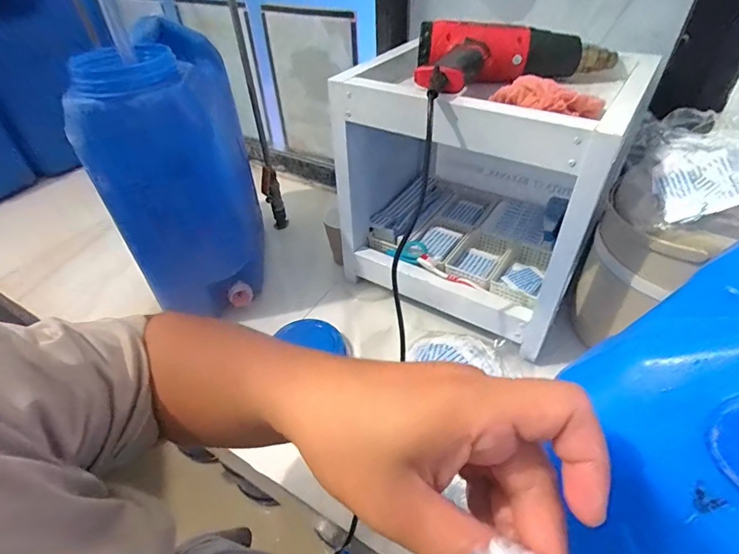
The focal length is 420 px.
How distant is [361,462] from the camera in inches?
6.97

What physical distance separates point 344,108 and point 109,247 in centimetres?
61.1

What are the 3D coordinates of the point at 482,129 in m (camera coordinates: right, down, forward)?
(0.125, -0.164, 0.464)

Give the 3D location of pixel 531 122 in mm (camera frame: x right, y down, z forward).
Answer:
(167, -158, 428)

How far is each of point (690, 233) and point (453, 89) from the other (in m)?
0.309

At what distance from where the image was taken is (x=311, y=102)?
0.942 meters

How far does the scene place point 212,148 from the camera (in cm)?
57.4

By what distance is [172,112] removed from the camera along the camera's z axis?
0.499 metres

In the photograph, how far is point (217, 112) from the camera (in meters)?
0.624

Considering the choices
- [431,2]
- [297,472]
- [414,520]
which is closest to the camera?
[414,520]

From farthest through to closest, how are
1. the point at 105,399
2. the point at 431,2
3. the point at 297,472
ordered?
the point at 431,2
the point at 297,472
the point at 105,399

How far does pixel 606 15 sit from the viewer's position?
605mm

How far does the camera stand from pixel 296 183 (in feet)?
3.531

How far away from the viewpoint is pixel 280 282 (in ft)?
3.119

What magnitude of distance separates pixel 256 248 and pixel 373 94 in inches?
12.46

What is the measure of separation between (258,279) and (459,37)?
485mm

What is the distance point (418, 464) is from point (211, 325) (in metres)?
0.214

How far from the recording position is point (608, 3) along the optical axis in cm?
59.8

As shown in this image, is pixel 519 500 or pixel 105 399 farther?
pixel 105 399

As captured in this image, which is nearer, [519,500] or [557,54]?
[519,500]

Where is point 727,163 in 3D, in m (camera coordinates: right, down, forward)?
(0.381, -0.121, 0.444)

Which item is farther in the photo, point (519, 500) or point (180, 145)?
point (180, 145)

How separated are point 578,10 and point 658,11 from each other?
0.350ft
